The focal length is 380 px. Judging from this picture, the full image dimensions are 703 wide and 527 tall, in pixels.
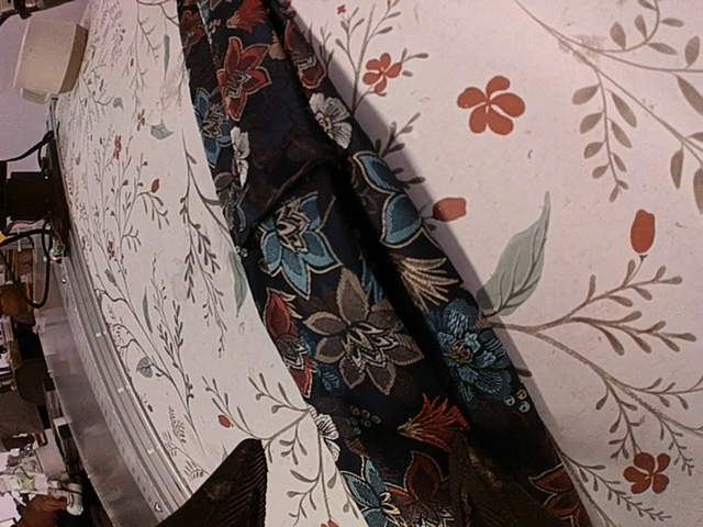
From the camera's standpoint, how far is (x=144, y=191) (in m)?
0.199

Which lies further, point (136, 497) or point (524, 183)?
point (136, 497)

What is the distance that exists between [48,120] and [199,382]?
60.3 cm

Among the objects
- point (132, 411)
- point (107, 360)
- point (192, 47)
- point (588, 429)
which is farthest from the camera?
point (107, 360)

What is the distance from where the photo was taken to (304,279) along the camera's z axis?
0.105 m

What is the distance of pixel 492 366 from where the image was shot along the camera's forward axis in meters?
0.085

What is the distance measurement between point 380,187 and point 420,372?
0.161 feet

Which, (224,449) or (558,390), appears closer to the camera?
(558,390)

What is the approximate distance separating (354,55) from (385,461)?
0.125 meters

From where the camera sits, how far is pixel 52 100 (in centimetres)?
44.6

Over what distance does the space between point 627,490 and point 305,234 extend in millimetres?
116

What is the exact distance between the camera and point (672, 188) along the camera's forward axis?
61 mm

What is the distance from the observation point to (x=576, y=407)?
0.078m

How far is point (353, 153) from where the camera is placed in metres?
0.100

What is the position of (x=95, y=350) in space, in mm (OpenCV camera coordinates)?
(-254, 89, 302)

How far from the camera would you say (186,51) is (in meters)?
0.153

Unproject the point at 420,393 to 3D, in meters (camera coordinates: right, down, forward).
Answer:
(0.018, 0.035, 0.093)
